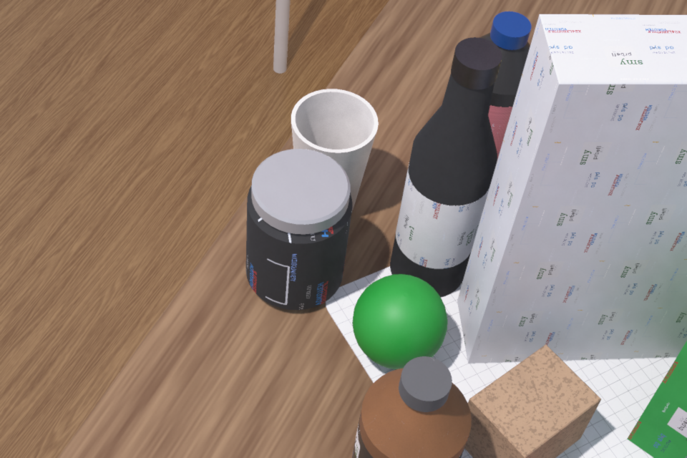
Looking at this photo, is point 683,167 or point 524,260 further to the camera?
point 524,260

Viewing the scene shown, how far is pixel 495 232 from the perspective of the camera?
737 mm

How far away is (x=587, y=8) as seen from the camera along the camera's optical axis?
1092 mm

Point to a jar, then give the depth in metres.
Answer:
[298, 228], 0.762 metres

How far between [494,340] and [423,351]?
0.059 meters

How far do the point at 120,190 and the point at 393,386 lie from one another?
1510 millimetres

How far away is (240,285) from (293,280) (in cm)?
6.7

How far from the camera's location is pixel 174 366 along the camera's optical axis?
2.645 feet

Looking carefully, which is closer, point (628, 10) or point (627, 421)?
point (627, 421)

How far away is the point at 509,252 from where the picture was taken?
2.350 feet

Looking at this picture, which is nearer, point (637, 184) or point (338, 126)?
point (637, 184)

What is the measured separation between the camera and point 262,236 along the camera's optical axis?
77.9 centimetres

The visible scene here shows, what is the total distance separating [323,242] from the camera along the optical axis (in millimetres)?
776

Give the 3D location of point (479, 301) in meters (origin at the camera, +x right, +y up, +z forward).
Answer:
(0.097, -0.052, 0.787)

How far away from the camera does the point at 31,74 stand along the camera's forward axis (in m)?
2.265

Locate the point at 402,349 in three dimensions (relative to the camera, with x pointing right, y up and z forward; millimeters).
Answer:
(41, -85, 772)

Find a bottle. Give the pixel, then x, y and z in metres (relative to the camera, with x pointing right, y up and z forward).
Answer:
[449,174], at (0.072, 0.037, 0.747)

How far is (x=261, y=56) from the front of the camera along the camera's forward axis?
235.2 centimetres

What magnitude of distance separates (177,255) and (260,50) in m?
0.568
